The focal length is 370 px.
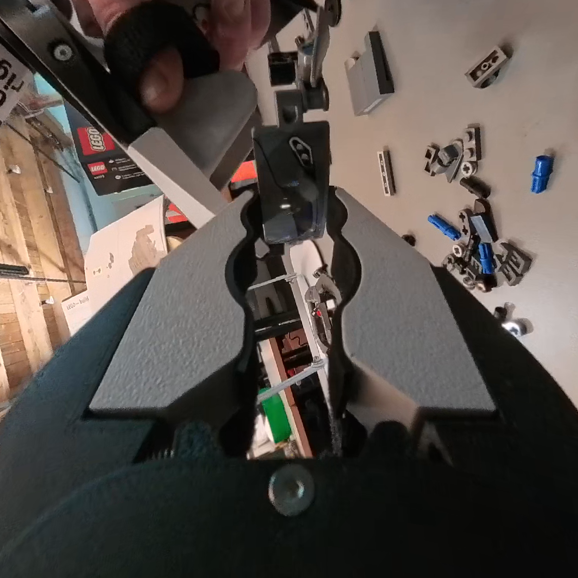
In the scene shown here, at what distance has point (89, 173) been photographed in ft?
1.63

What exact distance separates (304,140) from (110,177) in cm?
50.1

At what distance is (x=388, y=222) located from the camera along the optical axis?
28.3cm

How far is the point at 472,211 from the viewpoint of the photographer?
19.3cm

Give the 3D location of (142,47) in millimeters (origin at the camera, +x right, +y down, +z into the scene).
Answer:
(-54, -89, 124)

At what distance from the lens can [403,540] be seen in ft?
0.16

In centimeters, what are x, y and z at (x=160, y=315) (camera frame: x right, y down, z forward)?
(-2.8, 0.5, 8.2)

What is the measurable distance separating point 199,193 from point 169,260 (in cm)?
5.1

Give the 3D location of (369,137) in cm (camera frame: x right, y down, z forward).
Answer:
(6.1, -11.6, 26.4)

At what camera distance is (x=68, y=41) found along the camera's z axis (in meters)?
0.12

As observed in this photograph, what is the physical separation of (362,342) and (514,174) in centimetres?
13.6

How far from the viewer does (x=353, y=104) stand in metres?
0.25

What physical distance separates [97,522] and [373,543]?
0.03 meters

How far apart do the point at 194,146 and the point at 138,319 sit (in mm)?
88

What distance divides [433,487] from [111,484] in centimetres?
4.3

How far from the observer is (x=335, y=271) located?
10.9cm

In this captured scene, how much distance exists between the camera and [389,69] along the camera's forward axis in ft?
0.70

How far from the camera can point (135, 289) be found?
0.291ft
